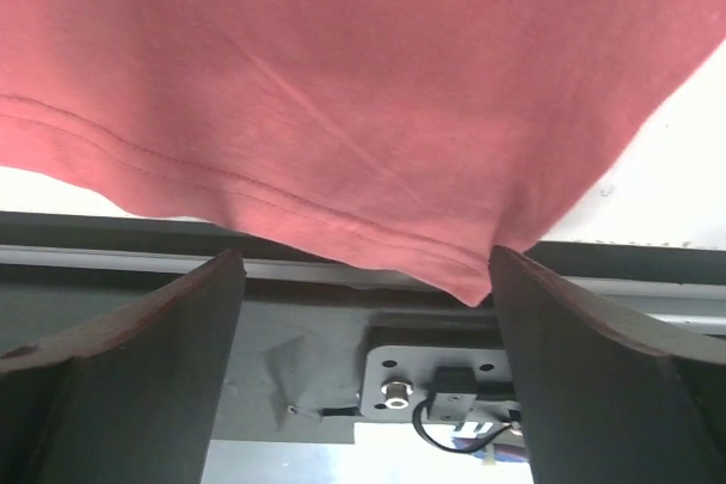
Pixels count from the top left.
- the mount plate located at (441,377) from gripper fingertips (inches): 3.7
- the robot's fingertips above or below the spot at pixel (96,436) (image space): above
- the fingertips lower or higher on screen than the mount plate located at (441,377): higher
